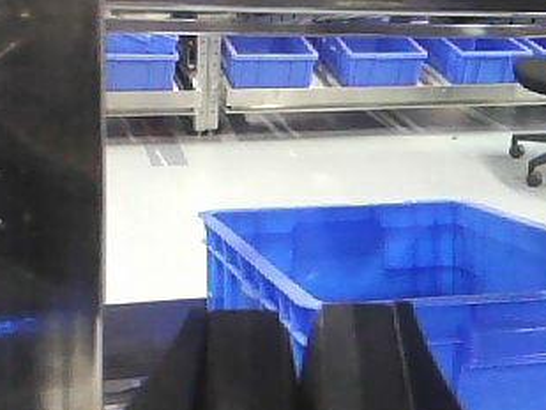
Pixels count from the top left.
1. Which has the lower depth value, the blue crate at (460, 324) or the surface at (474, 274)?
blue crate at (460, 324)
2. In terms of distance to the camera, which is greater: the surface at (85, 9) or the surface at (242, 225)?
surface at (242, 225)
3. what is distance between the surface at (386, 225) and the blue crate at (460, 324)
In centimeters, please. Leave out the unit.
39.3
